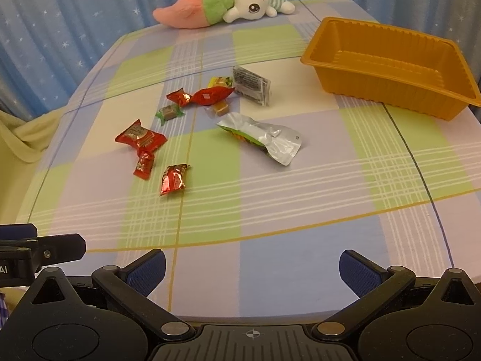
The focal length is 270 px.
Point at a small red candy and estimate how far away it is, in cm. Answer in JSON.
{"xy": [143, 165], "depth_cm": 34.1}
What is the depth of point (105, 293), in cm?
7.2
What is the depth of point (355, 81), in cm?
33.8
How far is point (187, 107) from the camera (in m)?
0.42
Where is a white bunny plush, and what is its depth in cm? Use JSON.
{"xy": [253, 0], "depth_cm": 55.8}
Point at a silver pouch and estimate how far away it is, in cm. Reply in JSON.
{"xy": [265, 136], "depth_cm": 32.1}
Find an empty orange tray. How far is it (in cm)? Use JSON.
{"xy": [395, 79], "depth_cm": 29.0}
